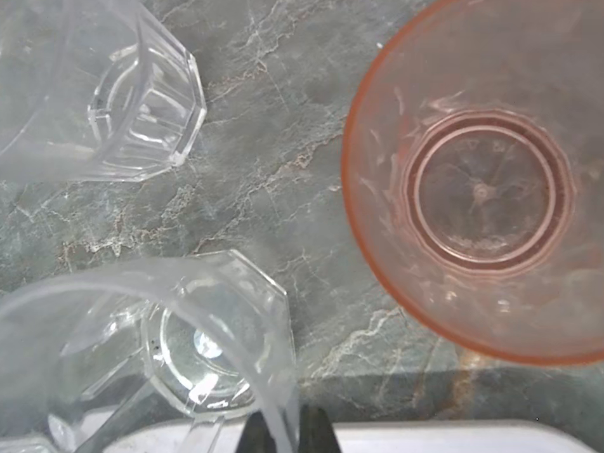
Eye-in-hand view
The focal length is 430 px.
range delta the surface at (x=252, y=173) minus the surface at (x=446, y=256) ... 0.027 m.
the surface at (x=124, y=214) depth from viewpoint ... 0.207 m.
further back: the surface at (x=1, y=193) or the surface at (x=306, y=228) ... The surface at (x=1, y=193).
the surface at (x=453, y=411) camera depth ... 0.164 m.
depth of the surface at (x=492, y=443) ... 0.155 m.
